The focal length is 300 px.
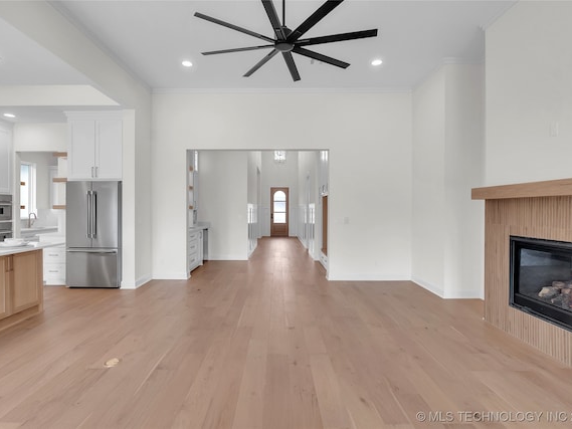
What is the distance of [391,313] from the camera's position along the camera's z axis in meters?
3.71

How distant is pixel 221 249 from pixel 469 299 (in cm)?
551

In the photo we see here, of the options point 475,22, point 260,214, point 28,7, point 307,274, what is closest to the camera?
point 28,7

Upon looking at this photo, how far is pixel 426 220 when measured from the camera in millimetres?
4848

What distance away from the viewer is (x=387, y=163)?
538cm

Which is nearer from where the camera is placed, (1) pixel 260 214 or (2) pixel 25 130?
(2) pixel 25 130

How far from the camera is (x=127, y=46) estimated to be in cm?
391

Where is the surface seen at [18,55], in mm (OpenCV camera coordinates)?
(-2837, -1684, 3133)

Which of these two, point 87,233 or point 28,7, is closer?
point 28,7

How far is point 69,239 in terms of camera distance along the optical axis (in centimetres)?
474

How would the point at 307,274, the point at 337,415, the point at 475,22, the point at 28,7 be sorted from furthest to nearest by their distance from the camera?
the point at 307,274
the point at 475,22
the point at 28,7
the point at 337,415

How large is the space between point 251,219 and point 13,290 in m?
5.90

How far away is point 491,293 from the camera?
3.33m

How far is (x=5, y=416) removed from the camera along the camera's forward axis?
1.79 m

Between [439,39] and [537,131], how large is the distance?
1826mm

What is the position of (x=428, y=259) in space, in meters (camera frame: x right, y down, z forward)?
(2.23, 0.71, 4.79)

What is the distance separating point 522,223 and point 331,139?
3156 millimetres

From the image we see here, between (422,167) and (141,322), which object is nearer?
(141,322)

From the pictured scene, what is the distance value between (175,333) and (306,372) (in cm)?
148

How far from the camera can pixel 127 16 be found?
10.8 ft

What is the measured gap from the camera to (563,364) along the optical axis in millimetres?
2496

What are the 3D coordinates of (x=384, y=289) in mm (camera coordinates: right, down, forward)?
(1549, 1189, 4807)

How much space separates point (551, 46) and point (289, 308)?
144 inches
